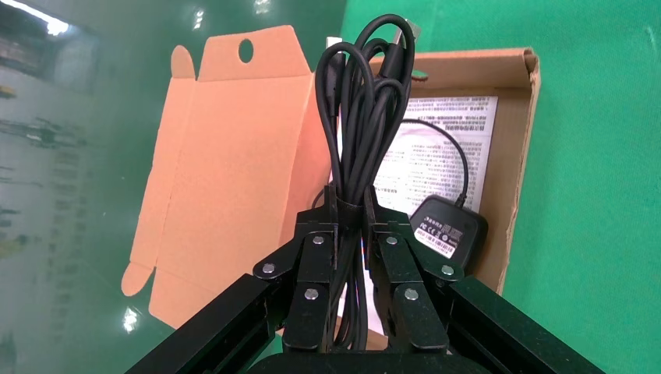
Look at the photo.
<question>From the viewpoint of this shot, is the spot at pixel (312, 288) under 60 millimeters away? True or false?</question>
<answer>false</answer>
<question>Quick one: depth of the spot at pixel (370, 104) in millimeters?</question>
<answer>~140 millimeters</answer>
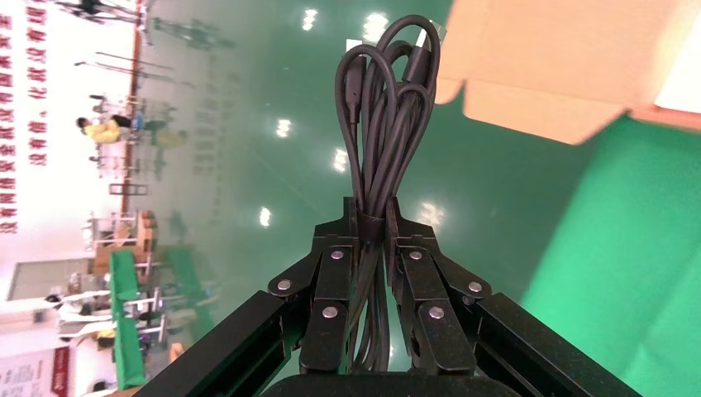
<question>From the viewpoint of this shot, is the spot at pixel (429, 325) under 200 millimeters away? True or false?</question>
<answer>true</answer>
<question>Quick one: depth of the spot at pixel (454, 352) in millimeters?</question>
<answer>~80 millimeters</answer>
